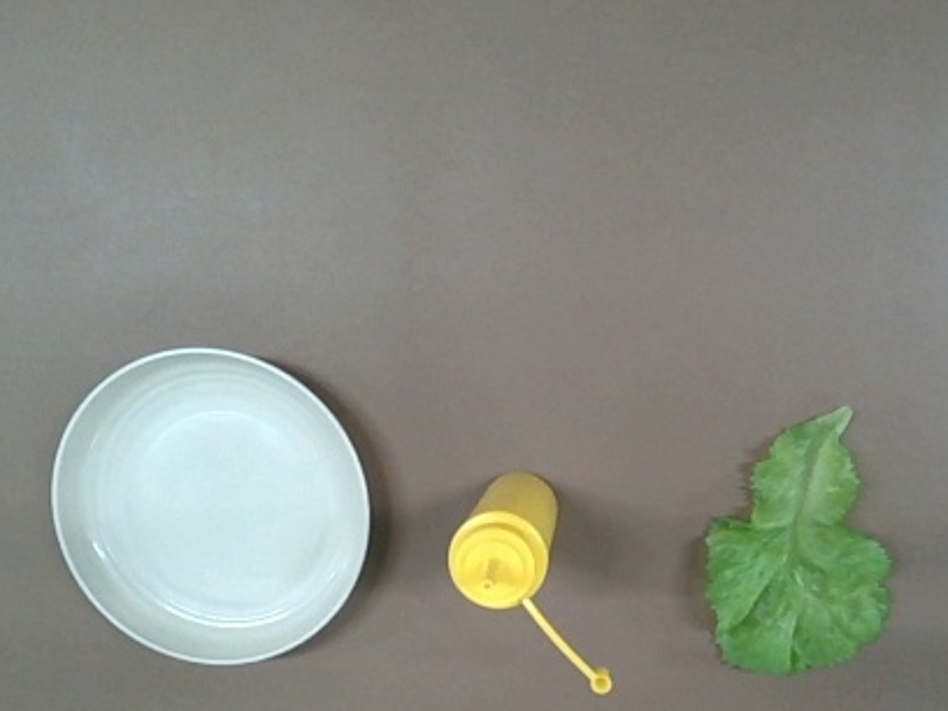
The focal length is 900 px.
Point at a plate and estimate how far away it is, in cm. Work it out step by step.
Pixel: (210, 486)
Opposite edges: (52, 506), (368, 506)
Size in pixels = 368 - 52 = 316 px
Actual size ≈ 19.6 cm
Depth = focal length * actual size / size in pixels = 900 * 19.6 / 316 = 55.8 cm
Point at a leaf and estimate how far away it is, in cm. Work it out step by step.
Pixel: (798, 593)
Opposite edges: (767, 458), (819, 665)
Size in pixels = sqrt((819 - 767)^2 + (665 - 458)^2) = 213 px
Actual size ≈ 13.4 cm
Depth = focal length * actual size / size in pixels = 900 * 13.4 / 213 = 56.6 cm
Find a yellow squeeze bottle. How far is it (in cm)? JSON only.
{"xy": [503, 544], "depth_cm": 41.6}
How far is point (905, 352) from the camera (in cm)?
54.0
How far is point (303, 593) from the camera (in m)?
0.57
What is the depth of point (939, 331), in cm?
53.7
